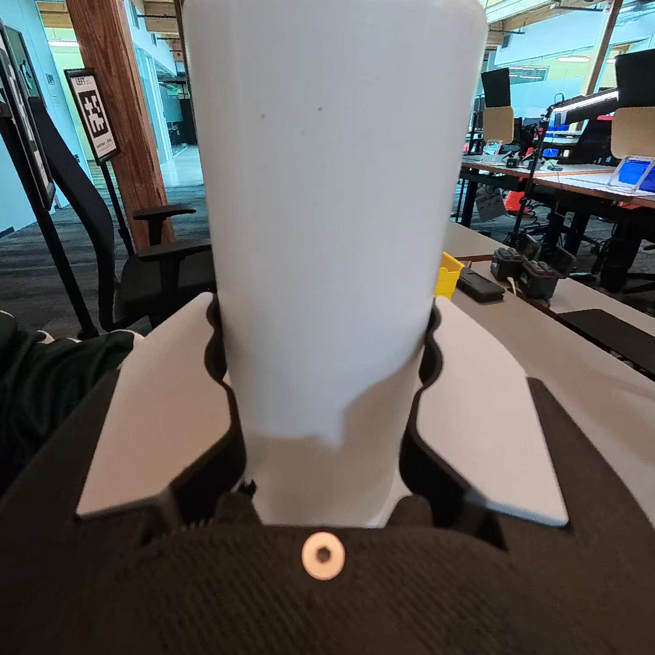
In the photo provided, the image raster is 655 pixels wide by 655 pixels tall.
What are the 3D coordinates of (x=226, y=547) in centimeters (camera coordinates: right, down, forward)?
(-1.5, 3.2, 5.2)

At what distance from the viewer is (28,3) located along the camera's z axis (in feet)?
13.993

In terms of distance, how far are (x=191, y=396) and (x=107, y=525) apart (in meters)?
0.029

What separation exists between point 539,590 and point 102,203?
4.915ft

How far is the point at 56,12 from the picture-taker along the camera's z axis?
466.6 centimetres

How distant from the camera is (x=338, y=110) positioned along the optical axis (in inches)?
2.62

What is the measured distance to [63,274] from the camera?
764 millimetres

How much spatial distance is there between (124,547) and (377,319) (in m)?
0.070

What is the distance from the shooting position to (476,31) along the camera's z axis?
69 mm

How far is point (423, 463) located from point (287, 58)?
82 mm

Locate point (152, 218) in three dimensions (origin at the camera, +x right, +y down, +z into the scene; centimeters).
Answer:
(-70.9, -44.4, 138.7)

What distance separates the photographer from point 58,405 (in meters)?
0.317

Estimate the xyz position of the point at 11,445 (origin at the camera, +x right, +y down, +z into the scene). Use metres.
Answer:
(-0.276, 0.102, 0.307)

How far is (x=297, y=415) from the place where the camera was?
0.361ft

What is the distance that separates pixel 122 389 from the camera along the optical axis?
0.273 ft

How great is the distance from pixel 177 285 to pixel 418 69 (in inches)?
44.02

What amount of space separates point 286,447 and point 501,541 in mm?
74

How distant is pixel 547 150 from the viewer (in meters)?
4.707
